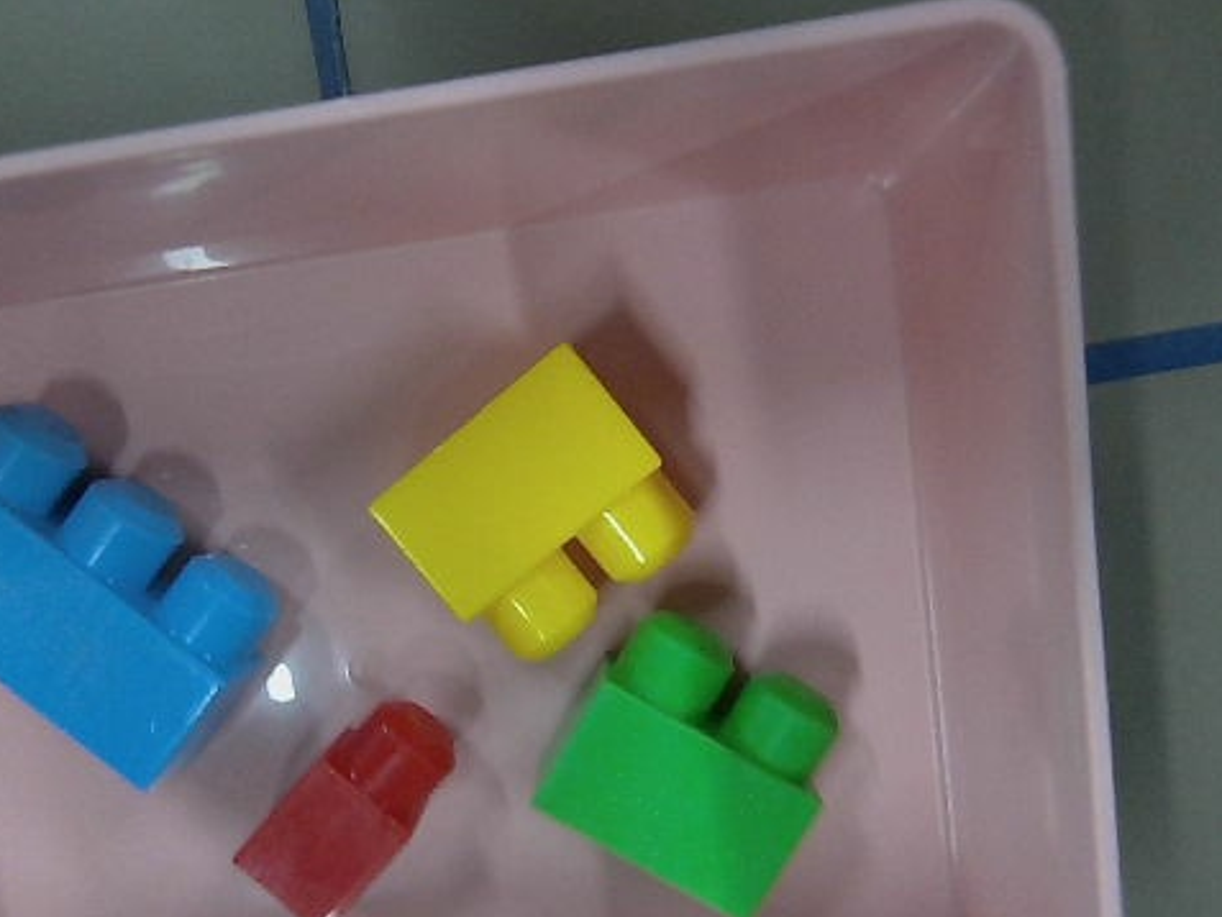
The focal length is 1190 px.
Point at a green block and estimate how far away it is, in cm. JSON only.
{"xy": [690, 787], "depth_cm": 29.1}
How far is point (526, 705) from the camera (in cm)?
32.4
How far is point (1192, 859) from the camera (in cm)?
32.2
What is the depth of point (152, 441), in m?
0.319
